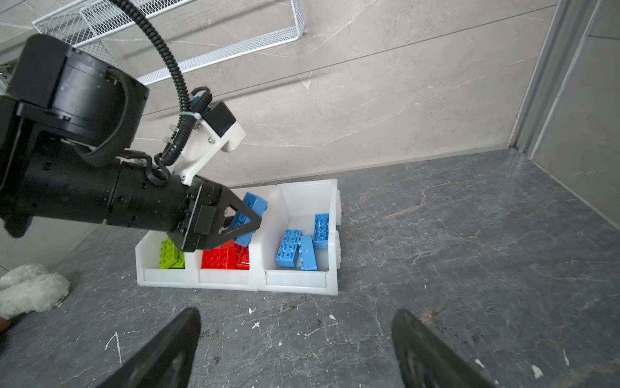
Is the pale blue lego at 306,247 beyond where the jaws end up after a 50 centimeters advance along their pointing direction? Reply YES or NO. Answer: NO.
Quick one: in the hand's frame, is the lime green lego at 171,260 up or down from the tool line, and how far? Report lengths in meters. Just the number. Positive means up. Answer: -0.190
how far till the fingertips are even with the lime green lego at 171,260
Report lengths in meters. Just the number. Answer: 0.240
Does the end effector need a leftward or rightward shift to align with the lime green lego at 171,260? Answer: left
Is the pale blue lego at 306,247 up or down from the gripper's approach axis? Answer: down
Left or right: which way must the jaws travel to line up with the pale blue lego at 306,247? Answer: right
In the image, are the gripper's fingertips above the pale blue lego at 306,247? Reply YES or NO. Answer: NO.
